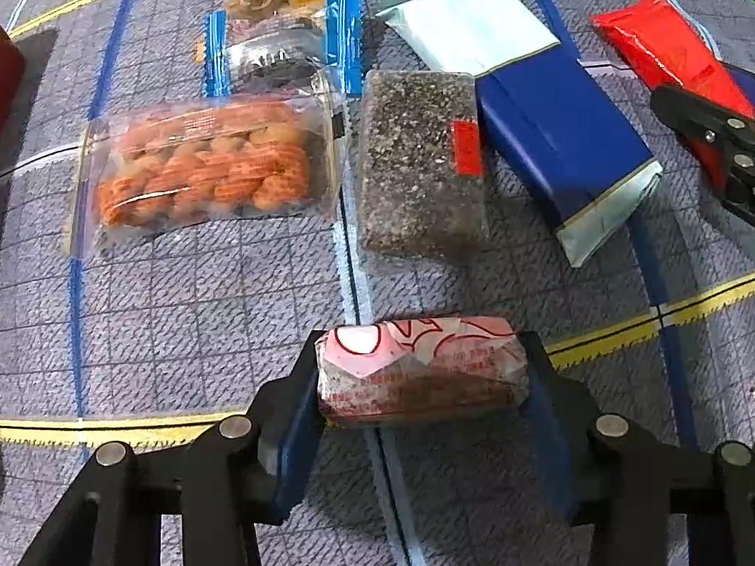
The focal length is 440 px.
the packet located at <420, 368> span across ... 2.4 cm
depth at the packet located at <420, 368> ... 9.7 cm
